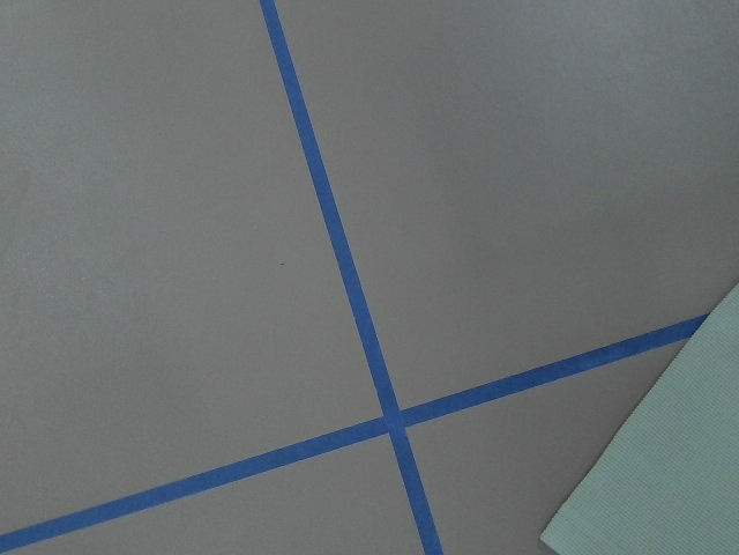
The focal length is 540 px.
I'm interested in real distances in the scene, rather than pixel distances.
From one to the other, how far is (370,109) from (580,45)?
5.77 inches

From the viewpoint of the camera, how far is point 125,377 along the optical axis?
0.33 meters

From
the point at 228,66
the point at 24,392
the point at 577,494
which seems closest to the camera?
the point at 577,494

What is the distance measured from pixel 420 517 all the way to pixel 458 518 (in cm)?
2.2

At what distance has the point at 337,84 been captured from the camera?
363mm

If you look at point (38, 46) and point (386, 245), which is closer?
point (386, 245)

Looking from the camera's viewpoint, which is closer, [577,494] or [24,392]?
[577,494]

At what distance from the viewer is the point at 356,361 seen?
0.33m

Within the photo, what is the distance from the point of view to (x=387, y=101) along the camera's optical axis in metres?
0.36

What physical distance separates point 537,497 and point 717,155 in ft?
0.79

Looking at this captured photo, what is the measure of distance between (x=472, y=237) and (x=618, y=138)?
0.11 metres

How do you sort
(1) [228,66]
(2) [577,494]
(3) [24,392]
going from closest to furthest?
(2) [577,494]
(3) [24,392]
(1) [228,66]

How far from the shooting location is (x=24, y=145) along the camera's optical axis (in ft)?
1.21

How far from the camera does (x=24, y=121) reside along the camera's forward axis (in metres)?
0.37

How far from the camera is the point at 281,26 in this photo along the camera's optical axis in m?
0.37

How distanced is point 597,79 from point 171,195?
29.1 centimetres

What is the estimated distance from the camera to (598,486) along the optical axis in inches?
11.86

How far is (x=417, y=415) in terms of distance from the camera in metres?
0.32

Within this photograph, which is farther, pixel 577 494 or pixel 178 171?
pixel 178 171

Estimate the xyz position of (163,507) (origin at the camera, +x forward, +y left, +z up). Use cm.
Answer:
(31.6, 12.2, -13.3)

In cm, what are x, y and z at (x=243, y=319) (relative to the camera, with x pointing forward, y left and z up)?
(33.5, 7.9, -2.4)

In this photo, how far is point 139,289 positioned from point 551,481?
27.6 centimetres

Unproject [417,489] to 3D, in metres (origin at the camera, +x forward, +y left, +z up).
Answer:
(0.309, -0.027, -0.120)
